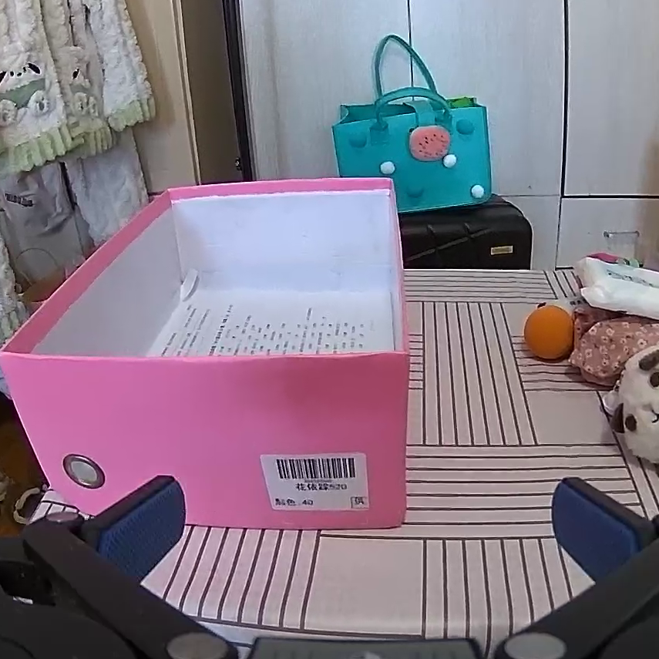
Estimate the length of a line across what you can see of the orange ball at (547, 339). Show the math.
True span ≈ 4.4 cm
Edges: (544, 361), (554, 304)
Apparent span = √((554 − 544)² + (361 − 304)²) = 58 px
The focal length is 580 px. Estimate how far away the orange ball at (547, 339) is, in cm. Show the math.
Distance from the camera = focal length × true span ÷ apparent span = 580 × 4.4 ÷ 58 = 44.0 cm
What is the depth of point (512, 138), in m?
1.20
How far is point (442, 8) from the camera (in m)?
1.04
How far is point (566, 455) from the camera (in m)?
0.33
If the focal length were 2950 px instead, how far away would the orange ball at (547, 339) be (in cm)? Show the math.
Distance from the camera = focal length × true span ÷ apparent span = 2950 × 4.4 ÷ 58 = 223.8 cm
